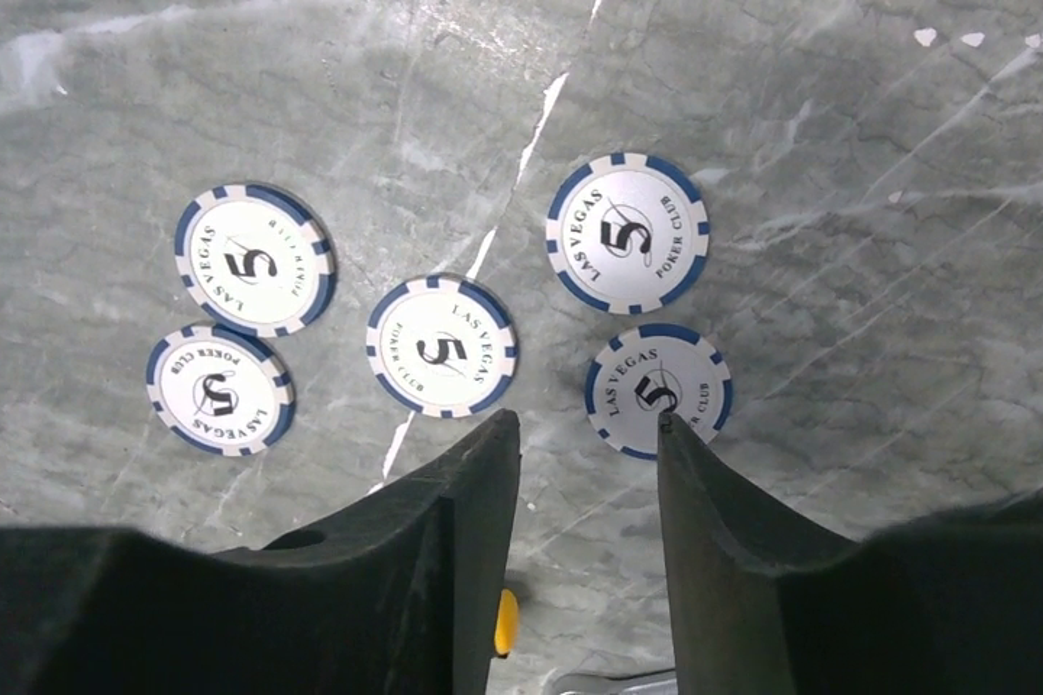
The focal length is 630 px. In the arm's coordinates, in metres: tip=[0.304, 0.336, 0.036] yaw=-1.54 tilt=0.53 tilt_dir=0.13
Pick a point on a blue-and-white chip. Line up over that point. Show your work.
Blue-and-white chip: pixel (254, 257)
Where the gripper would land: (593, 385)
Error right in the image ~ -0.087 m
Error up in the image ~ 0.036 m
Image right, in the arm's axes = (cos(yaw), sin(yaw)) = (cos(-1.54), sin(-1.54)) = (0.031, -1.000)
Image up, in the arm's axes = (-sin(yaw), cos(yaw)) = (1.000, 0.031)
Move = error right * image right + error up * image up = -0.087 * (0.031, -1.000) + 0.036 * (1.000, 0.031) = (0.033, 0.088) m
Goal = tip + move = (0.304, 0.336) + (0.033, 0.088) = (0.337, 0.424) m
Distance to move = sqrt(0.033**2 + 0.088**2) = 0.094 m
Lined up before the move (within 0.02 m)? 0.094 >= 0.02, so no
